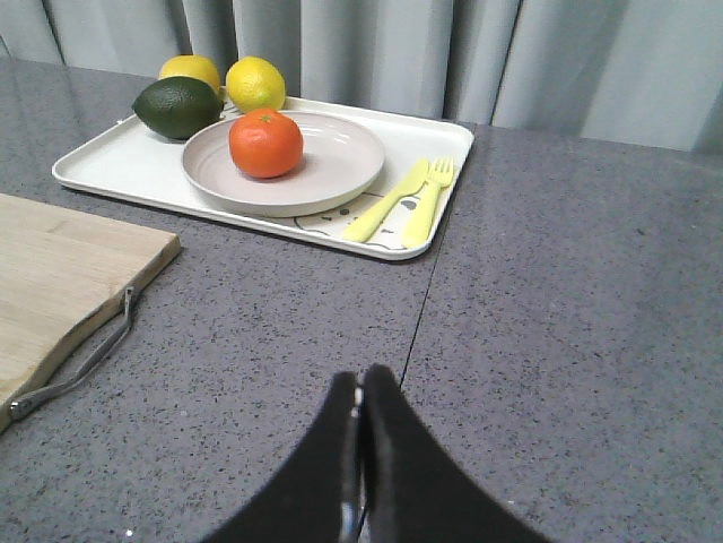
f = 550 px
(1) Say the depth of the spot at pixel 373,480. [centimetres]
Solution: 8.5 centimetres
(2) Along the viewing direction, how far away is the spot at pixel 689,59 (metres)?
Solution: 0.601 metres
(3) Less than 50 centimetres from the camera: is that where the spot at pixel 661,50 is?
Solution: Nope
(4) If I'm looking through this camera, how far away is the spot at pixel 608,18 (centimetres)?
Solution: 61.7 centimetres
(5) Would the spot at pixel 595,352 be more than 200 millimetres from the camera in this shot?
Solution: Yep
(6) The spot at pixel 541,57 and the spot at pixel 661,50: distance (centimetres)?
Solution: 12.5 centimetres
